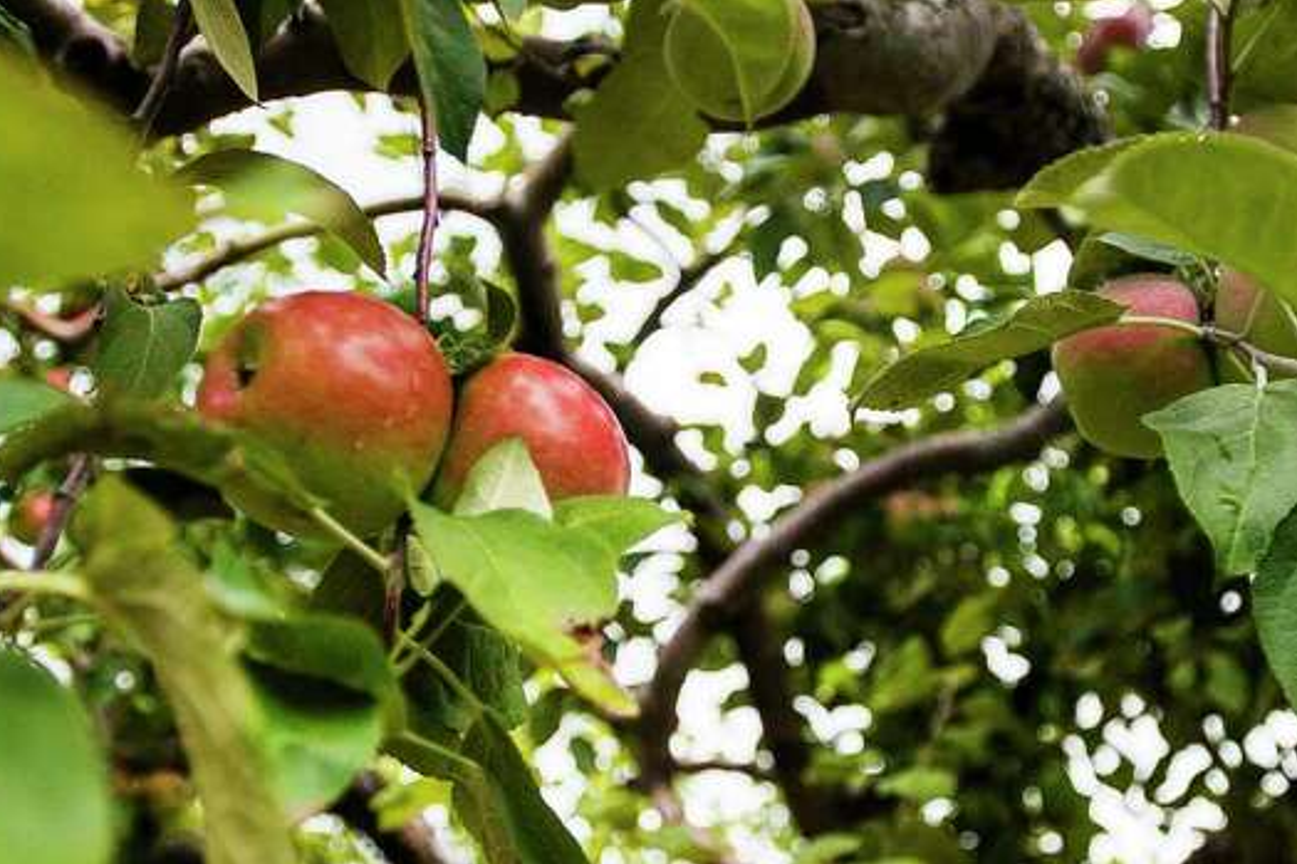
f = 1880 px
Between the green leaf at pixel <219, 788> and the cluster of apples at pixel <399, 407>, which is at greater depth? the cluster of apples
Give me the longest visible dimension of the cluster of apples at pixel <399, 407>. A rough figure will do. 12 centimeters
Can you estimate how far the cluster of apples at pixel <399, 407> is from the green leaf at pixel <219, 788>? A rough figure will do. 21 centimeters
